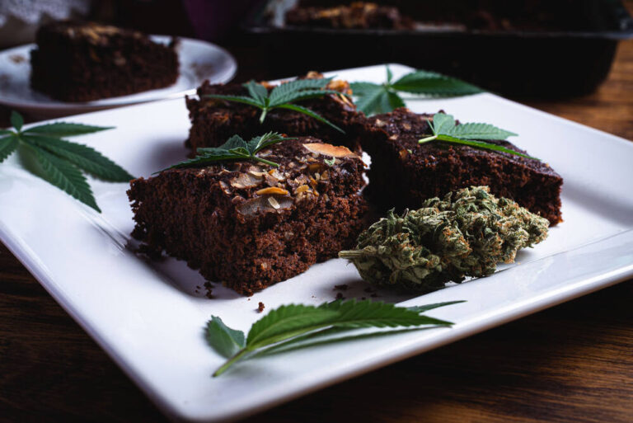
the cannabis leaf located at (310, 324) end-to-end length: 6.2 centimetres
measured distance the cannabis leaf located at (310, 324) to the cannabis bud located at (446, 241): 5.7 centimetres
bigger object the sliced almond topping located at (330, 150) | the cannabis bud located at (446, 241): the cannabis bud
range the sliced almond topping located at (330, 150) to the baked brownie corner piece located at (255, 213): 4.3 centimetres
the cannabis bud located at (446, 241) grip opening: 2.5 centimetres
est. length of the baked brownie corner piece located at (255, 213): 7.2 centimetres
